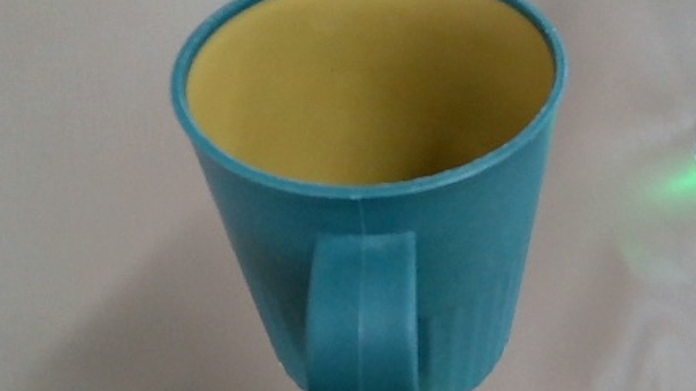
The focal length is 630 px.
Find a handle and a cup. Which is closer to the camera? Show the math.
Handle: at (362, 319), depth ≈ 9.8 cm
Cup: at (365, 107), depth ≈ 17.2 cm
Depths: 9.8 < 17.2
Closer to the camera: handle
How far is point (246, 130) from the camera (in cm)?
15.4
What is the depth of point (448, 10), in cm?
15.3
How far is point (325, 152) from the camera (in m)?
0.177
